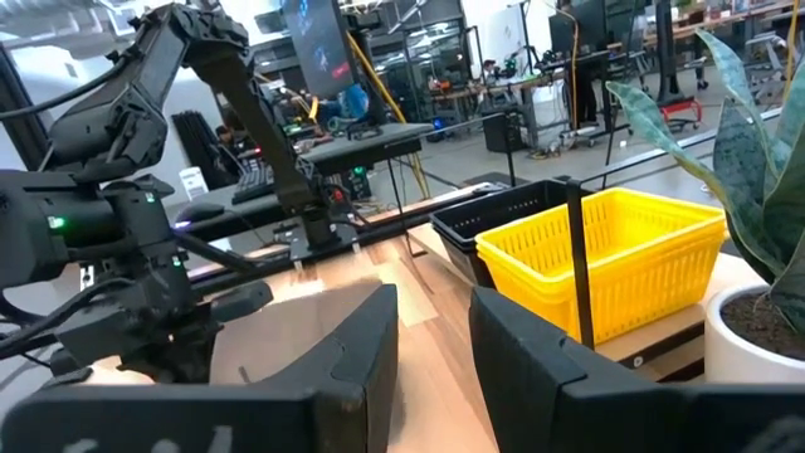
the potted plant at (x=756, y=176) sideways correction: Right: 0.20 m
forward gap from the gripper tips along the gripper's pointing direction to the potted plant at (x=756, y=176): 0.13 m
